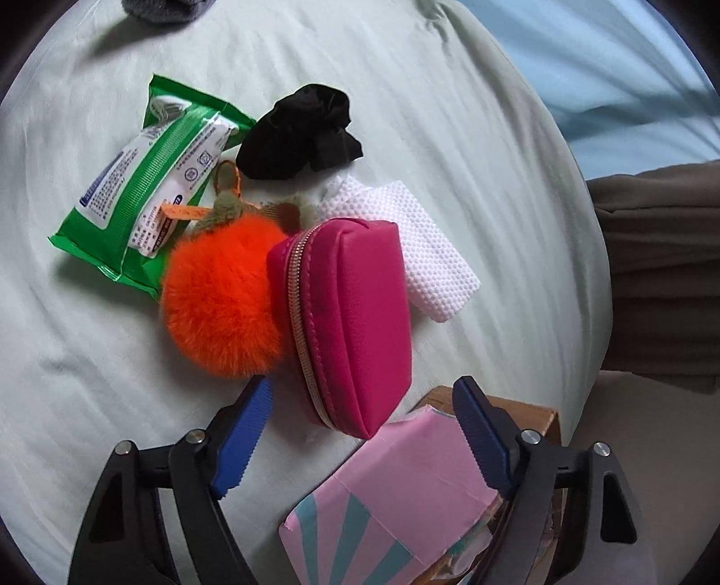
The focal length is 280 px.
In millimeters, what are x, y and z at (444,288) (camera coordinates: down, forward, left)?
(-11, 166, -52)

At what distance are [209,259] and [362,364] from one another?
0.072 m

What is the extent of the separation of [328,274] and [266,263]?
27 millimetres

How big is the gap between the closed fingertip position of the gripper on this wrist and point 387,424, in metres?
0.062

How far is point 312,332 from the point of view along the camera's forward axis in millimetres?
99

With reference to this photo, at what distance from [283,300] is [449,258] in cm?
11.7

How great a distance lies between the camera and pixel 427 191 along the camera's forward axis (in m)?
0.198

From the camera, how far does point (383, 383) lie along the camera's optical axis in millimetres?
121

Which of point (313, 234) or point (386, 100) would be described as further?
point (386, 100)

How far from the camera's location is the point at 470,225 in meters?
0.220

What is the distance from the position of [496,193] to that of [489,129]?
0.091 m

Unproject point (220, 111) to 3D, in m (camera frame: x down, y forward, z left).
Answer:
(-0.098, 0.099, 0.070)

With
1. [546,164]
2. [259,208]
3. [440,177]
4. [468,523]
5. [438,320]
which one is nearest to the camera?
[468,523]

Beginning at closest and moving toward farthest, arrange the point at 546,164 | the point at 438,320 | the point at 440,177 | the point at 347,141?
the point at 347,141 → the point at 438,320 → the point at 440,177 → the point at 546,164

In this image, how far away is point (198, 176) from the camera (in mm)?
102

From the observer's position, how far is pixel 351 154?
15.5 cm

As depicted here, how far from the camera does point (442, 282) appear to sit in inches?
6.55

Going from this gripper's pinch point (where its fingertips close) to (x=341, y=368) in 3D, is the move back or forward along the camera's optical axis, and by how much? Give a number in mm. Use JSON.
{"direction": "back", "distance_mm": 28}

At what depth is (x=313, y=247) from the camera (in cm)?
9.7

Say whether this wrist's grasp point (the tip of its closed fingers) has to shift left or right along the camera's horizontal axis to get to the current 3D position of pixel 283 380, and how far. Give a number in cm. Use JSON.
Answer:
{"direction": "left", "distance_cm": 4.4}

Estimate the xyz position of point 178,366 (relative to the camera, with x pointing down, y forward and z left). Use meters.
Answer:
(0.031, 0.118, 0.094)

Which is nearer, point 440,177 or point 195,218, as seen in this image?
point 195,218

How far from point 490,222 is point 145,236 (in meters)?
0.263

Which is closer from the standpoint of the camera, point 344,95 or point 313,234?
point 313,234

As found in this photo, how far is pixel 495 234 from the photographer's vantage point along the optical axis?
9.29 inches

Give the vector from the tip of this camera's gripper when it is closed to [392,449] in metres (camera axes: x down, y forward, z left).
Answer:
(0.051, 0.022, -0.018)

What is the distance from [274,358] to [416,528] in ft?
0.337
